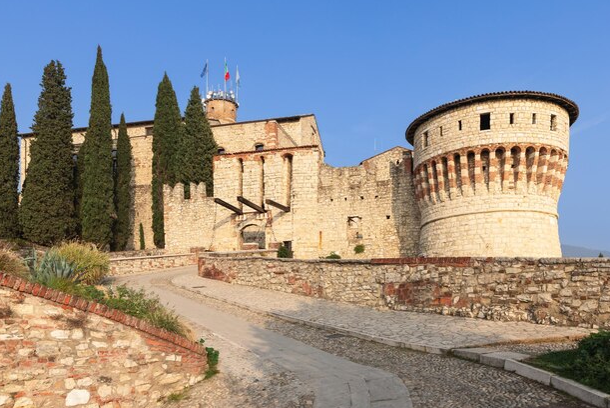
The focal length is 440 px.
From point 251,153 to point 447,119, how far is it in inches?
562

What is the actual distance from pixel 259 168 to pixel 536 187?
17.2m

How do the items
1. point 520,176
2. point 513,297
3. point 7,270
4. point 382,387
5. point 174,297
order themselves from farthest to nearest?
point 520,176, point 174,297, point 513,297, point 7,270, point 382,387

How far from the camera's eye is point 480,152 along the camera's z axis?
64.0 ft

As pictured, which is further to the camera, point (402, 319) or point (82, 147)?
point (82, 147)

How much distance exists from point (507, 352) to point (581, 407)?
2.42 metres

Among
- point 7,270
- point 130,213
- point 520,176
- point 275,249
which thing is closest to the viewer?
point 7,270

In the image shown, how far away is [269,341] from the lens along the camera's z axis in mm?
9763

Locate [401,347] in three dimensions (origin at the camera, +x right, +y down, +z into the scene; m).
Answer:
(1.98, 2.93, 8.99)

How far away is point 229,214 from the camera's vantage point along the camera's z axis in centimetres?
3020

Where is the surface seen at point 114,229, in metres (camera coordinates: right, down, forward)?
(-14.11, 1.89, 32.42)

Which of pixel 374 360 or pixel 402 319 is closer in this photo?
pixel 374 360

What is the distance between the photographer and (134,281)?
1865 cm

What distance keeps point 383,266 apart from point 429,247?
929 centimetres

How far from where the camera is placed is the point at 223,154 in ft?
102

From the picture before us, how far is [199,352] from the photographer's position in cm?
783

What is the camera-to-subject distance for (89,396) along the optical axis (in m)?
6.92

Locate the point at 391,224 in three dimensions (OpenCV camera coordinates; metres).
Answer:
(5.14, 1.21, 25.99)

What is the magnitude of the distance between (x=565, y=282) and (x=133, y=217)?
33.5 m

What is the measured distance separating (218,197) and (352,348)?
76.1 ft

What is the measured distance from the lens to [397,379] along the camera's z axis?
22.2ft

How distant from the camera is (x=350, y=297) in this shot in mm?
14083

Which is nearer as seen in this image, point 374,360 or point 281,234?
point 374,360
